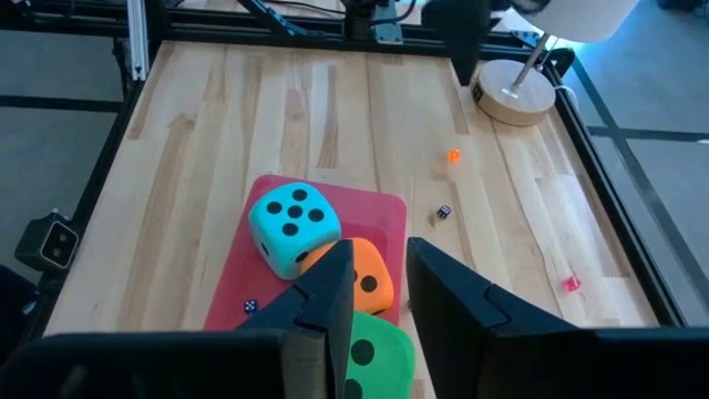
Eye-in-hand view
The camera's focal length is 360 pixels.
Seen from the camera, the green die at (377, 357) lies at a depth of 24.9 cm.
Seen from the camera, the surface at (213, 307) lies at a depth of 40.3 cm.
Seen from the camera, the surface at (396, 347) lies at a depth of 25.5 cm.
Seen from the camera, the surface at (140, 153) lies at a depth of 51.5 cm.
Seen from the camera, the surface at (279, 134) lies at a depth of 56.0 cm.
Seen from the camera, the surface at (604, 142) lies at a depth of 187.6 cm.
